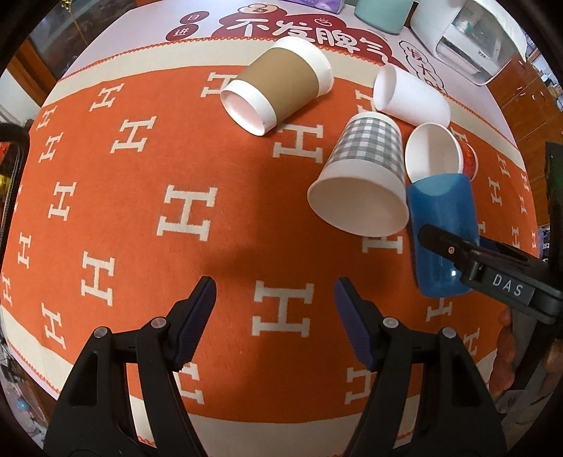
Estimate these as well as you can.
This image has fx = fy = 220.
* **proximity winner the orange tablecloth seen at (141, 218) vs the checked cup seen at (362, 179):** the checked cup
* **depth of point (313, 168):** 19.1 cm
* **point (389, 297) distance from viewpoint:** 17.2 cm
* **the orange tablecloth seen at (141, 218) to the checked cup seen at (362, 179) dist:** 17.9 cm
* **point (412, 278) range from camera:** 17.8 cm
